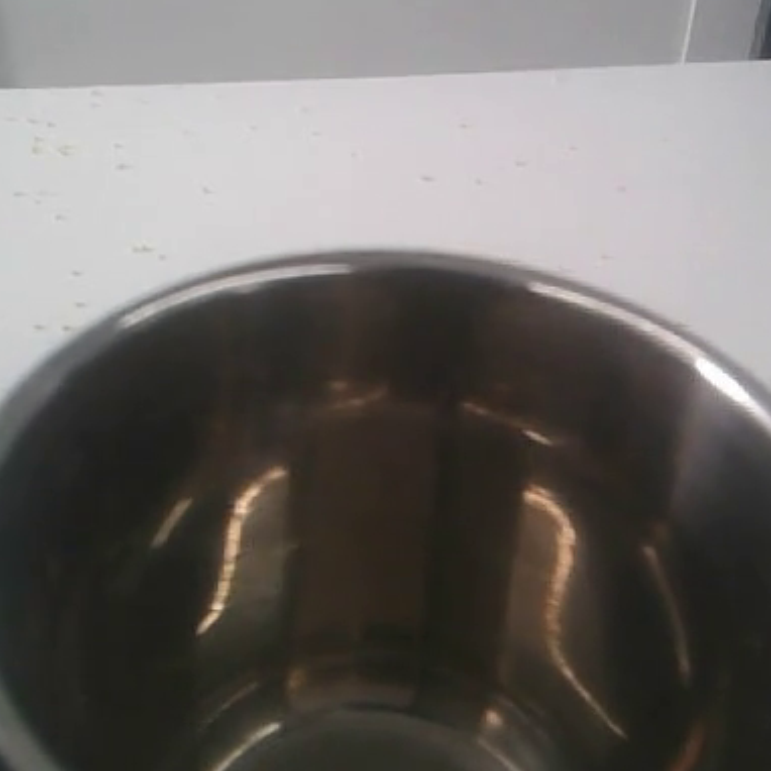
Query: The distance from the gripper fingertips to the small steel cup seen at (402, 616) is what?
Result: 0.019 metres
